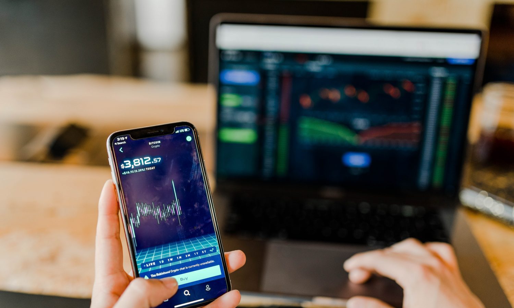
### So how far away from us is the laptop keyboard in this picture (inches)? Digits only.
24.3

### How far back from the lens is the laptop screen at [343, 105] (inches)? Digits only.
25.9

### How far does the camera sit from point [501, 211] (inches)? Digits only.
25.0

### what depth is point [283, 205] at
Answer in inches. Digits only.
25.2

### depth of point [337, 33]
Answer in inches. Digits only.
25.0

### What's the straight distance from point [283, 205] over to the laptop keyboard at [333, 220] (inches)? Digits only.
2.5

